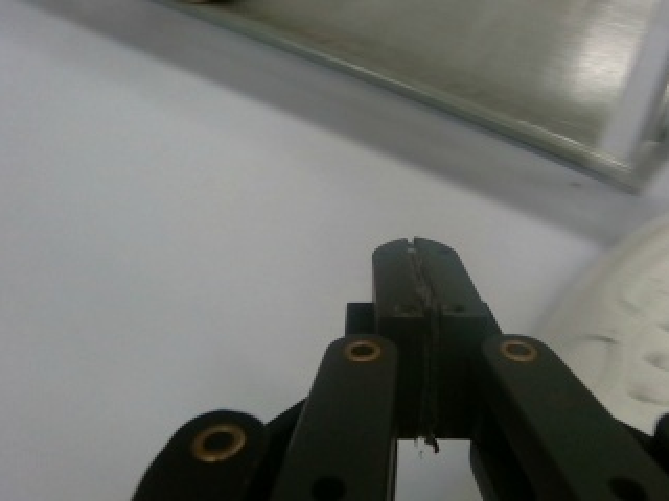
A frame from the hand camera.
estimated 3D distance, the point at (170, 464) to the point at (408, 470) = 15.6 cm
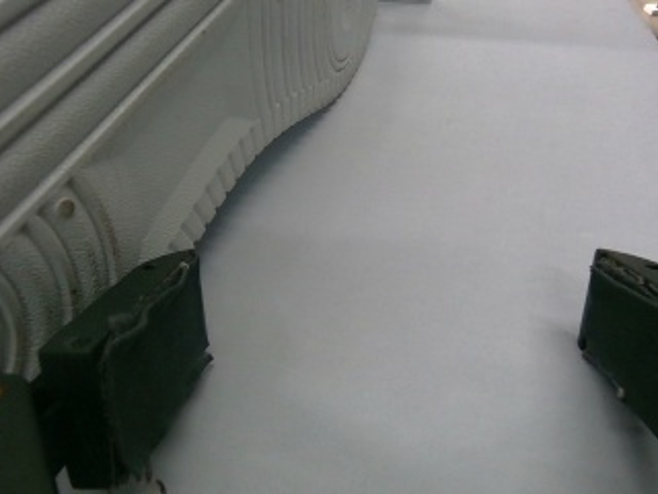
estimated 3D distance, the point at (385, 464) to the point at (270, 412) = 2.5 cm
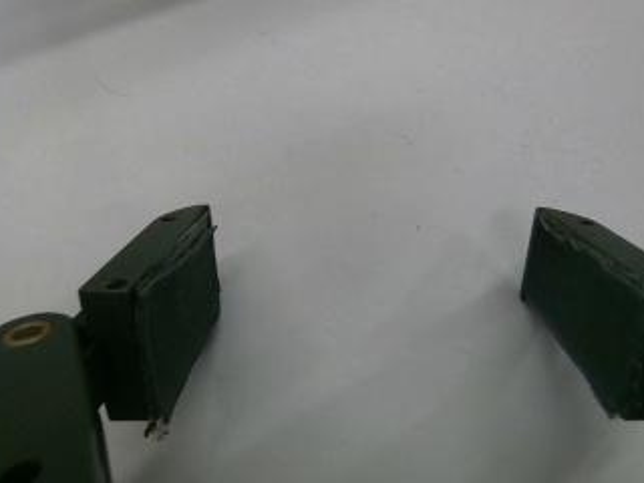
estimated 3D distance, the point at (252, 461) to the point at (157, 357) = 3.7 cm
